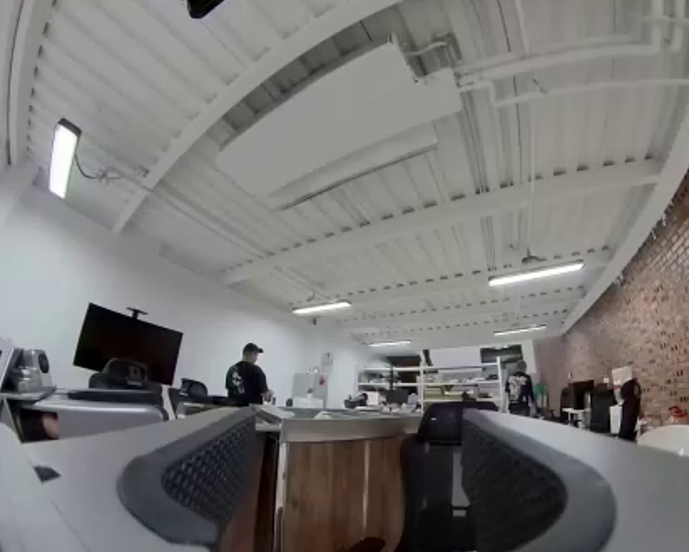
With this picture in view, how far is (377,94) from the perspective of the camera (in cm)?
117.2

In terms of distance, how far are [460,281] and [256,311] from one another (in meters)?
3.742

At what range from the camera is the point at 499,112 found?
141.6 centimetres

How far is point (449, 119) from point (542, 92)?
68.7 centimetres

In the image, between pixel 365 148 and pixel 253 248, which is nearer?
pixel 365 148

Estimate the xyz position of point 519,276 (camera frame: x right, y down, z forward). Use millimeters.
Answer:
(2114, -3, 2656)

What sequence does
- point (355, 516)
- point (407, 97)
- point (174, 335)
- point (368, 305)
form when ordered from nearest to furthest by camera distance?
point (355, 516) → point (407, 97) → point (174, 335) → point (368, 305)

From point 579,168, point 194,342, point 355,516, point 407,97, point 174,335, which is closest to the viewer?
point 355,516

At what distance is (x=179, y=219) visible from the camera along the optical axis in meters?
2.835

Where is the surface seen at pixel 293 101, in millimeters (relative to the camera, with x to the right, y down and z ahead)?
(-294, -979, 1248)

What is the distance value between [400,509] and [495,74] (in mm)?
2112

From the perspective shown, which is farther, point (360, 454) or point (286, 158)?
point (286, 158)

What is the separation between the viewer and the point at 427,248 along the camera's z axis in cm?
308.4

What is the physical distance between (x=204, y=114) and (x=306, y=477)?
2.090 m

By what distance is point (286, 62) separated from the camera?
114.0 centimetres

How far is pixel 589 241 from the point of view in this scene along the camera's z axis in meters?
2.455

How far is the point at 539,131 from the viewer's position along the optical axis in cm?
145.0

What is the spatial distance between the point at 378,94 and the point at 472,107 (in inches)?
30.09

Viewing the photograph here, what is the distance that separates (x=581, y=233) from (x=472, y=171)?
1889 millimetres

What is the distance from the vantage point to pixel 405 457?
92.1cm

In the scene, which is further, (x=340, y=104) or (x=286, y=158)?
(x=286, y=158)

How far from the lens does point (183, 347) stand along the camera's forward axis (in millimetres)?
3425

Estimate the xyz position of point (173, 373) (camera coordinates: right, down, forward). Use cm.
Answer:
(-227.2, 126.5, 284.7)
